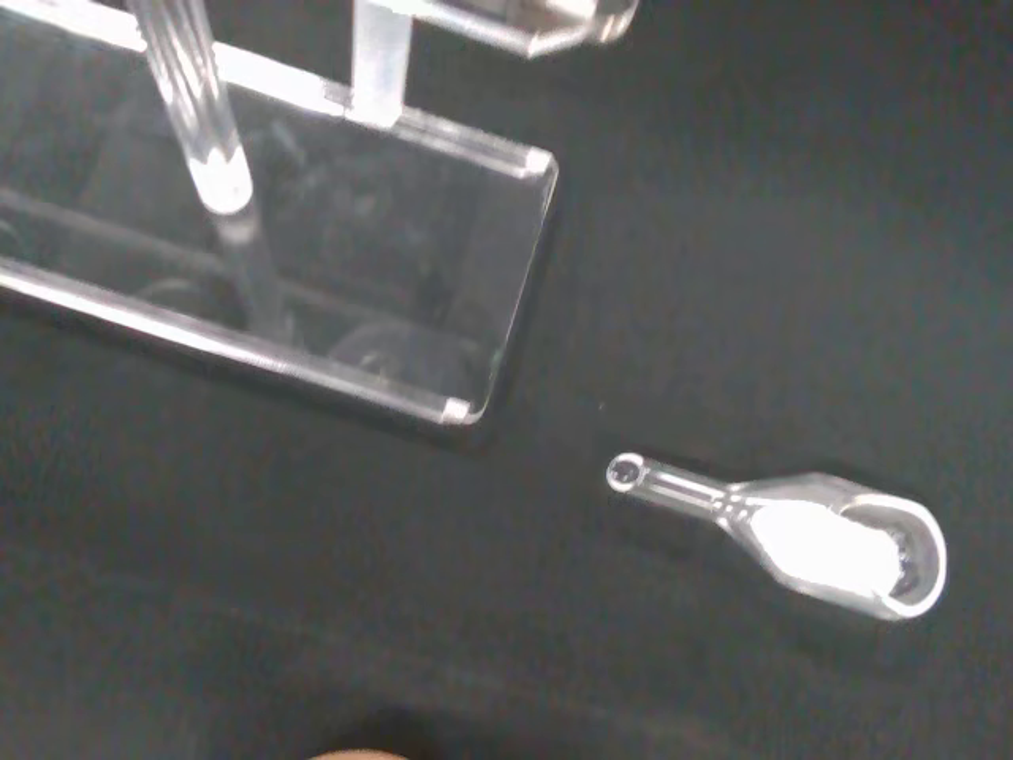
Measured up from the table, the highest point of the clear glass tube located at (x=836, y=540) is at 1.9 centimeters.
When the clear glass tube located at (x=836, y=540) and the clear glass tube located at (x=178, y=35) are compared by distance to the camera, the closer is the clear glass tube located at (x=178, y=35).
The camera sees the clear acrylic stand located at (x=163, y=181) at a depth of 31.3 centimeters.
